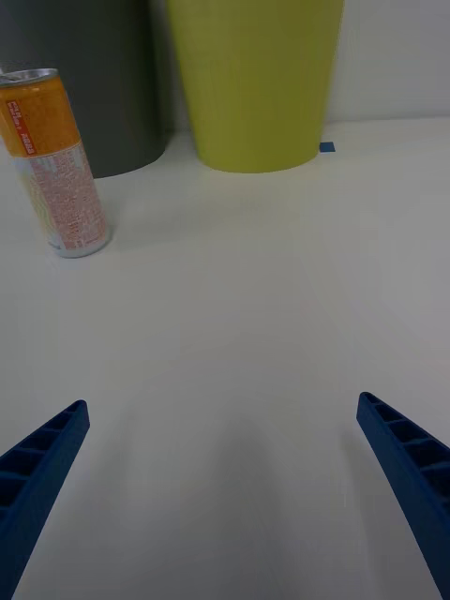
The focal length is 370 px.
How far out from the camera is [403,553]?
13.6 centimetres

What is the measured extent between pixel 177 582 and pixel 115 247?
0.253m

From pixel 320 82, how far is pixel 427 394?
1.123ft

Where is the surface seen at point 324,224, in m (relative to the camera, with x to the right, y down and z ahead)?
(0.091, -0.069, 0.325)

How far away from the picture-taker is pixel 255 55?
0.345 meters

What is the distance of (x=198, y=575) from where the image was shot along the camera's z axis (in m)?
0.135

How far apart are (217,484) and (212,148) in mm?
376

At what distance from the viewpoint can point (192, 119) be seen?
0.436m

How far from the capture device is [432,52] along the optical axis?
482 mm

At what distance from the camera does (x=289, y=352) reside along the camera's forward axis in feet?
0.705

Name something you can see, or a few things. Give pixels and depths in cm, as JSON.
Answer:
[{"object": "gray bin", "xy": [84, 84], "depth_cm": 38.1}]

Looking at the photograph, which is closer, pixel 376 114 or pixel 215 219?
pixel 215 219

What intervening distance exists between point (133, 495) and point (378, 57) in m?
0.584

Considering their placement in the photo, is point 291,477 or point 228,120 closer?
point 291,477

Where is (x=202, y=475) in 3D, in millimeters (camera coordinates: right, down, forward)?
(-9, 77, 164)

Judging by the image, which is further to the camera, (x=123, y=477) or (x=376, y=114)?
(x=376, y=114)

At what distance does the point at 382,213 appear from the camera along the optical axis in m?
0.333

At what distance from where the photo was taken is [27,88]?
23.0 centimetres
